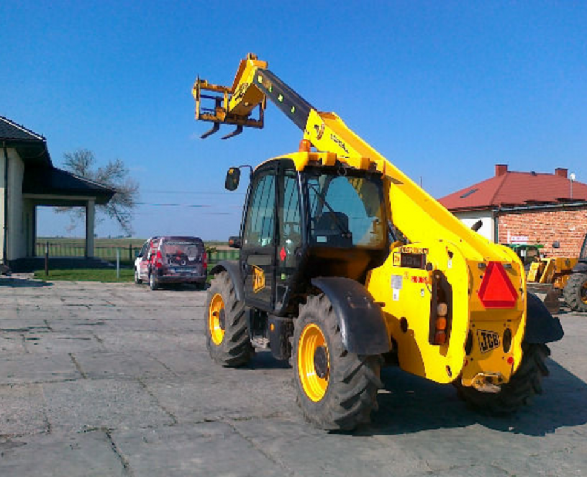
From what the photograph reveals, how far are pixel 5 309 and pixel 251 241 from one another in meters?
8.10

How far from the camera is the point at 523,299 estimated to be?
5117 mm

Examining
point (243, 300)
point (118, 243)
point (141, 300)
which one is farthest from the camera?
point (118, 243)

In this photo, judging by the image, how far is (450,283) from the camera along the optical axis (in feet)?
16.2

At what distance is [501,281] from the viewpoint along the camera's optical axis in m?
4.99

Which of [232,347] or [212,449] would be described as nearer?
[212,449]

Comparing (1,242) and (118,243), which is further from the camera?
(118,243)

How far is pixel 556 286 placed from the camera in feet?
56.0

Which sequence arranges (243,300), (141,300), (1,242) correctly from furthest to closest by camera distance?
(1,242), (141,300), (243,300)

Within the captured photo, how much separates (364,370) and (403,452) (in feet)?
2.29

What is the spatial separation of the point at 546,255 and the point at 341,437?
88.3ft

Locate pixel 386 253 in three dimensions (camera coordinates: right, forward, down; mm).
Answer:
(933, 6141, 147)

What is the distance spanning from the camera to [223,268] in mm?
8219

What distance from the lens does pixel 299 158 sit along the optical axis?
594 cm

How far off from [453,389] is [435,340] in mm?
2403

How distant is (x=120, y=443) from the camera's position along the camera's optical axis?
481 cm

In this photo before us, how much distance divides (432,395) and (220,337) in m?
2.92

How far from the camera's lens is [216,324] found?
8.38 m

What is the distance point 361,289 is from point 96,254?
39.2m

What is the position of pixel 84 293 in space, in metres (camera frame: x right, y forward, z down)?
(-5.97, 17.38, 1.57)

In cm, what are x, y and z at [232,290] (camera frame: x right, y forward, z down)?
(-78, 779, 66)

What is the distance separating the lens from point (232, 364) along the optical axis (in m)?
7.75

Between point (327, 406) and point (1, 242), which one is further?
point (1, 242)
